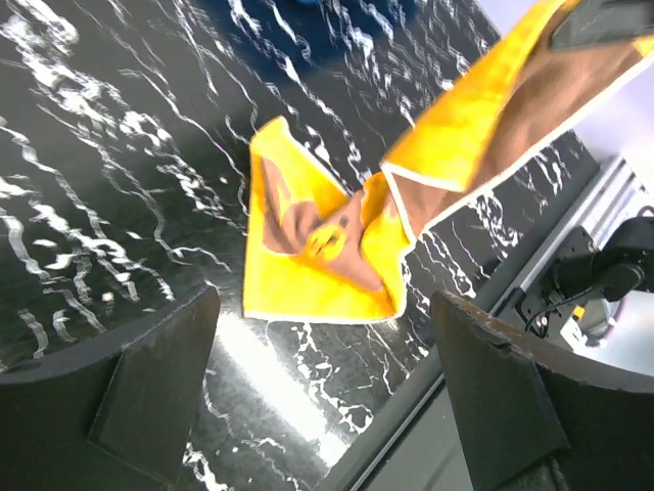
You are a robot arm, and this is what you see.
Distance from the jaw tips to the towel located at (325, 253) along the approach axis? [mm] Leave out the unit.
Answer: 183
